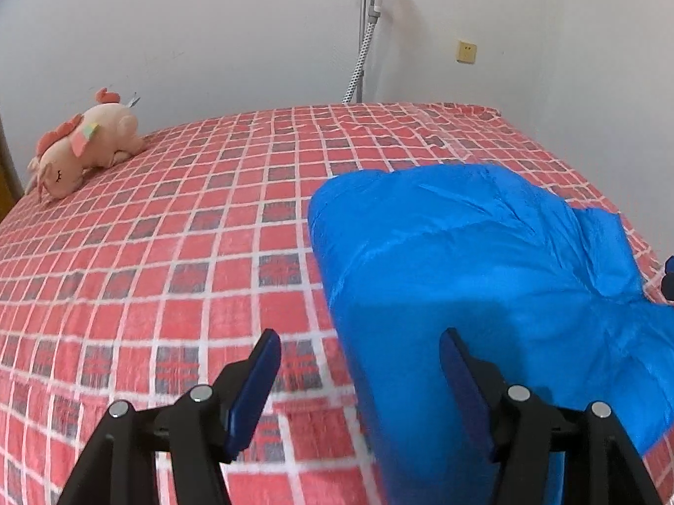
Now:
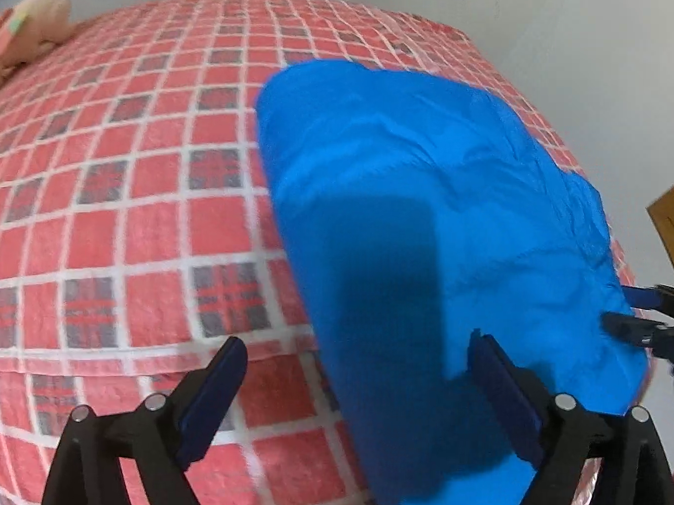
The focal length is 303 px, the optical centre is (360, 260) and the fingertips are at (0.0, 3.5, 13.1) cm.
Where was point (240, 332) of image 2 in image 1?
[297, 391]
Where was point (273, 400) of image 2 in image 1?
[320, 444]
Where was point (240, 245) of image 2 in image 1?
[300, 327]
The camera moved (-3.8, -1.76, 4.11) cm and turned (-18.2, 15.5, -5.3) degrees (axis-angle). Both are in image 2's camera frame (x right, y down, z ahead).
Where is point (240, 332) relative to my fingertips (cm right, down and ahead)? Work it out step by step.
In image 1: (297, 391)
Lens distortion: too large to triangulate
Estimated depth ≈ 15.6 cm
Right of the camera ≈ -6.7 cm
Down from the camera ≈ 4.0 cm
From the fingertips = (right, down, depth) - fingertips = (-6.7, 4.0, 15.6) - (0.0, 3.5, 13.1) = (-6.7, 0.5, 2.5) cm
Would closing now pinch that exact spot? no
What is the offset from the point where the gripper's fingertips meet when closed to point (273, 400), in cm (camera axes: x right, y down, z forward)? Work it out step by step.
In image 1: (320, 444)
Lens distortion: too large to triangulate
Estimated depth ≈ 14.5 cm
Right of the camera ≈ -4.7 cm
Down from the camera ≈ 7.5 cm
From the fingertips = (right, down, depth) - fingertips = (-4.7, 7.5, 14.5) - (0.0, 3.5, 13.1) = (-4.7, 4.0, 1.4) cm
Would closing now pinch that exact spot? no
